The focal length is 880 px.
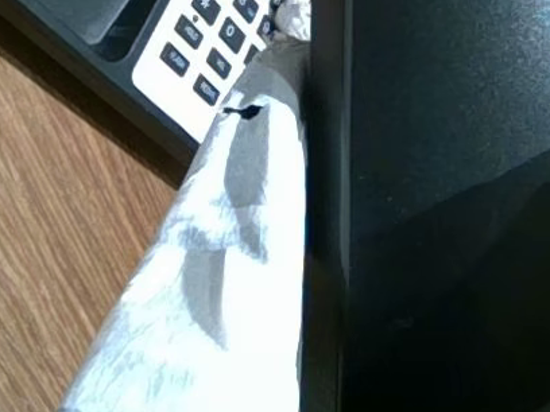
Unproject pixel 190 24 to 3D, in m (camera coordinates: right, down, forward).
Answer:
(-0.032, -0.071, 0.342)

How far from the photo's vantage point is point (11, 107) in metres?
0.320

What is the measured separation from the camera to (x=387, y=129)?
93 millimetres

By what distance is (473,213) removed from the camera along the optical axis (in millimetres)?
95

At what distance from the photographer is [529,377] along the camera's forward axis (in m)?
0.095

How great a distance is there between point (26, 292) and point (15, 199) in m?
0.035

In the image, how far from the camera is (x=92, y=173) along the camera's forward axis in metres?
0.352

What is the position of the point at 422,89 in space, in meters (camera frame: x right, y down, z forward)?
(0.016, -0.013, 0.093)

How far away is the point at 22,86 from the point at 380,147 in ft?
0.825

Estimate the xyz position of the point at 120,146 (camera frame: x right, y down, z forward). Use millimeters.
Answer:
(-60, -25, 359)

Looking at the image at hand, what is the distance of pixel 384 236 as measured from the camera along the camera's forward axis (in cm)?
9.3

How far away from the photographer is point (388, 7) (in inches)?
3.65

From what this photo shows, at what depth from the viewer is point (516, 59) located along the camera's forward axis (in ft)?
0.302

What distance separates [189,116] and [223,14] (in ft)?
0.147

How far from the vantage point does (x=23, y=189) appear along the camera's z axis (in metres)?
0.333
